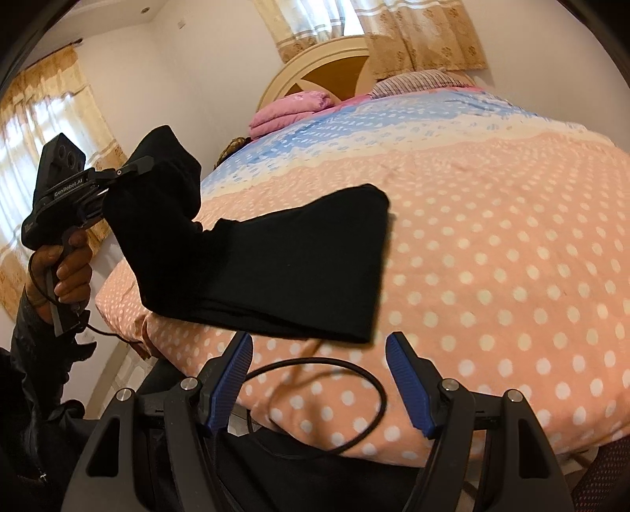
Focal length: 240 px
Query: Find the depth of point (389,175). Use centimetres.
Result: 29.6 cm
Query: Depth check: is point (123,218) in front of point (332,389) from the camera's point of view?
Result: no
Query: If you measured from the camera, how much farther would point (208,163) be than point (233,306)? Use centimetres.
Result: 198.3 cm
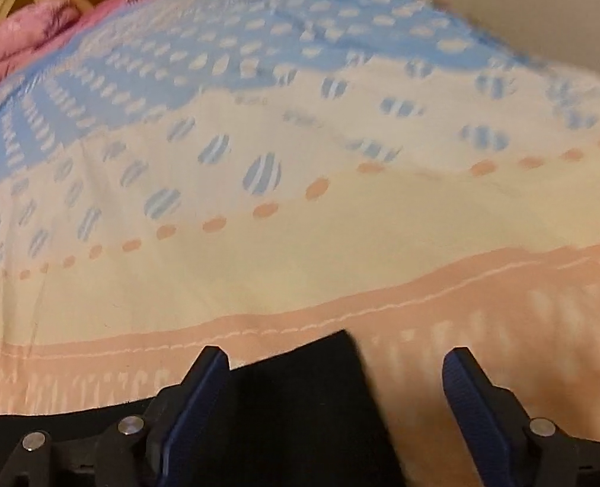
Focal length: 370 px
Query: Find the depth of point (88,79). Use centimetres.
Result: 47.8 cm
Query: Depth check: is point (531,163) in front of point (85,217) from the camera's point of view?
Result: yes
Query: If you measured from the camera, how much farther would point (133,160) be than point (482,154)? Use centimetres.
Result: 9.4 cm
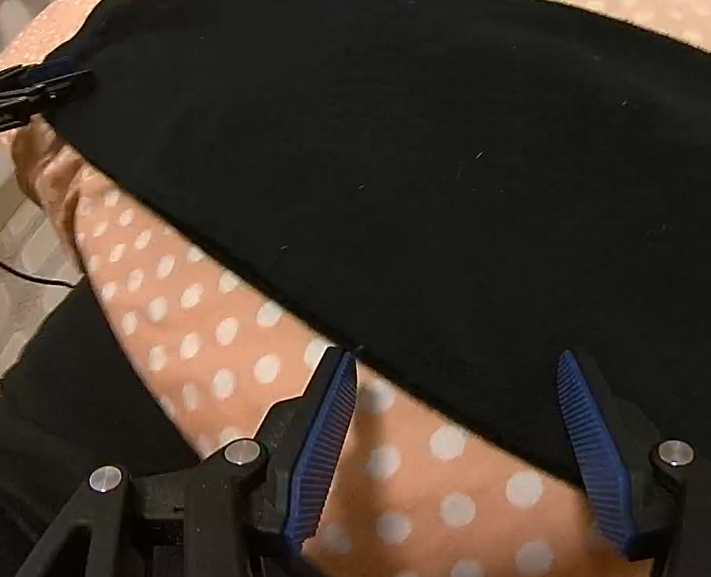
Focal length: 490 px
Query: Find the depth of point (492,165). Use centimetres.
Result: 15.7 cm
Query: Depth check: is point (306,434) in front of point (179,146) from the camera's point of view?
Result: yes
